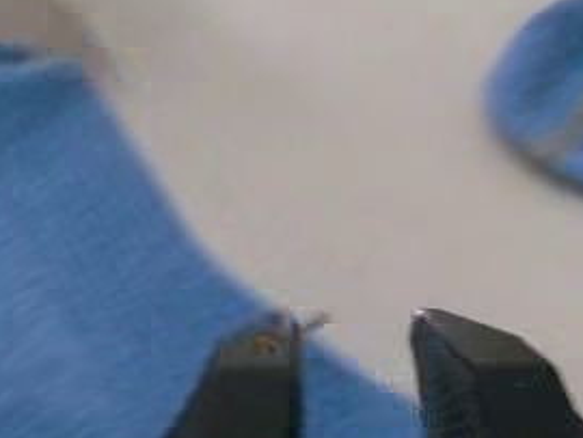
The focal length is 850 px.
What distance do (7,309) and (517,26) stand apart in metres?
0.168

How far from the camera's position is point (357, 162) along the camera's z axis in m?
0.220

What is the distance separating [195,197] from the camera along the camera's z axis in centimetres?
21.5

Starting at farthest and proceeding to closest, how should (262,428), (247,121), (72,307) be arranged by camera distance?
(247,121) > (72,307) > (262,428)

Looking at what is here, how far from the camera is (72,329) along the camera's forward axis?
0.597ft

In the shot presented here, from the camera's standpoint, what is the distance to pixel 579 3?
24.8 centimetres

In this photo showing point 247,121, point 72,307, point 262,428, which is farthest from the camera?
point 247,121

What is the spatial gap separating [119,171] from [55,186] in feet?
0.055

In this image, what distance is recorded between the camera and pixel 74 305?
186 millimetres

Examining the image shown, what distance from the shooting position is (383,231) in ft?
0.666

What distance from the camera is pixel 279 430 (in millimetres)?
71

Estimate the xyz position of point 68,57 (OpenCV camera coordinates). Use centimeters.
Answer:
(-6.9, -5.0, 26.2)

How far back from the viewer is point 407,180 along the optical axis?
0.702 ft

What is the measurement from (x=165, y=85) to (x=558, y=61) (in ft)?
0.365

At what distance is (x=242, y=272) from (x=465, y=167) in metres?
0.064

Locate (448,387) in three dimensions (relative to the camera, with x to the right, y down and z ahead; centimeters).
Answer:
(1.6, 1.7, 8.5)

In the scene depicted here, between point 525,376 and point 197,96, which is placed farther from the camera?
point 197,96

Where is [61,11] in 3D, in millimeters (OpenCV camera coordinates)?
(-76, -68, 279)

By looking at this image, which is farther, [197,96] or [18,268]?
[197,96]

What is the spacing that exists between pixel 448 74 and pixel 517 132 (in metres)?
0.034

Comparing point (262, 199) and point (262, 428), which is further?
point (262, 199)

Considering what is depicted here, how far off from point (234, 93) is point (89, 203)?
0.058m

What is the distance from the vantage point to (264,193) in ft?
0.704
